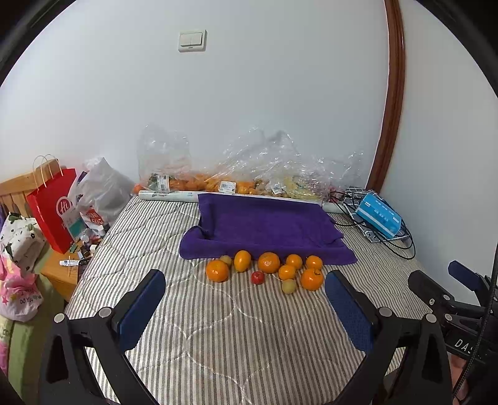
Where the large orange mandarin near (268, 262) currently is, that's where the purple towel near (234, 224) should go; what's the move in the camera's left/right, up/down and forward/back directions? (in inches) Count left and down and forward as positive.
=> [-2.9, 2.6, -5.1]
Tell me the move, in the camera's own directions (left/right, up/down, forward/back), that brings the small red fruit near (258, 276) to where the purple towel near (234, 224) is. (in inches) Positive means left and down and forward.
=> [2.1, -3.5, 5.9]
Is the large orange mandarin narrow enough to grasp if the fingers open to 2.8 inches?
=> Yes
